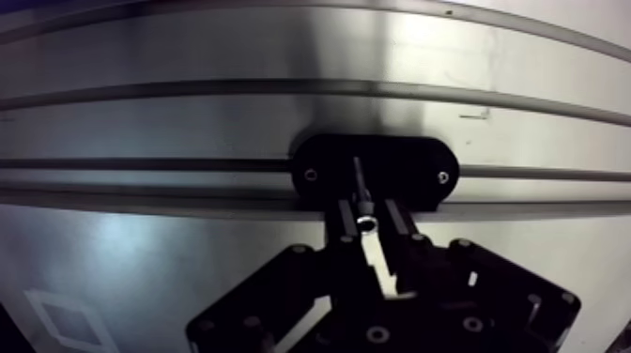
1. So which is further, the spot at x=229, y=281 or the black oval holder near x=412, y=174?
the spot at x=229, y=281
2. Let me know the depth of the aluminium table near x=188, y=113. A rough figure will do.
20cm
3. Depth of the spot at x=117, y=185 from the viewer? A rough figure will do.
23cm
